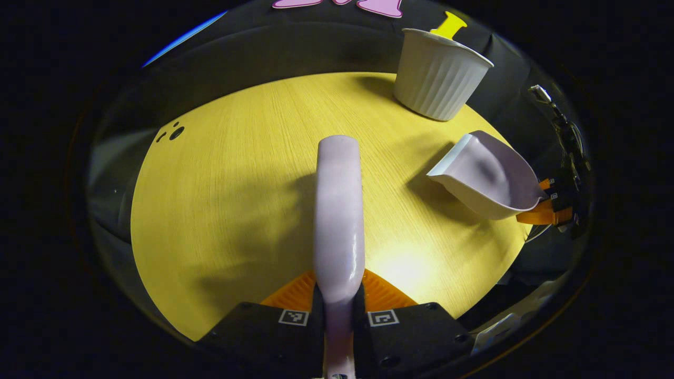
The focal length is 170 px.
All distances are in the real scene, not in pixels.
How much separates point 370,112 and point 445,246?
303 mm

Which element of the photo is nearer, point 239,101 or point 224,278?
point 224,278

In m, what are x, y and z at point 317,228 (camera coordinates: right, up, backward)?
(-0.015, -0.031, -0.125)

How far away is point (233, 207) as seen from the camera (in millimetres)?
197

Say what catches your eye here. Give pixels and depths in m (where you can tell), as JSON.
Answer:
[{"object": "bin", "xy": [439, 73]}, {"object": "dustpan", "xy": [484, 177]}, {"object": "yellow desktop", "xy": [236, 173], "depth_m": 0.222}, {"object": "small broom", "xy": [339, 211], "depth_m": 0.127}]

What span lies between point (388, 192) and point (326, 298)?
166 millimetres

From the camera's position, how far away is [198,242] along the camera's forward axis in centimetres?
16.8

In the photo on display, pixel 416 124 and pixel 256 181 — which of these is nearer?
pixel 256 181

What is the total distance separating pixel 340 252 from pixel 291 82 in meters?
0.48

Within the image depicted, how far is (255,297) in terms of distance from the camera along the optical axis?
5.69 inches

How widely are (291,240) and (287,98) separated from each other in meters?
0.34

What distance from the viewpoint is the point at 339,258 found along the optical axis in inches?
4.44

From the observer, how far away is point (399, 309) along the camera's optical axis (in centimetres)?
7.3

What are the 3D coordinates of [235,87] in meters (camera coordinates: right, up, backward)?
(-0.288, 0.341, -0.322)

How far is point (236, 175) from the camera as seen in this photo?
0.22m

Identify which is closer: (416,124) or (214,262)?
(214,262)

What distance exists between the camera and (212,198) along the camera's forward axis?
201 millimetres

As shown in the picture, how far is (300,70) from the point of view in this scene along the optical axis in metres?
0.35
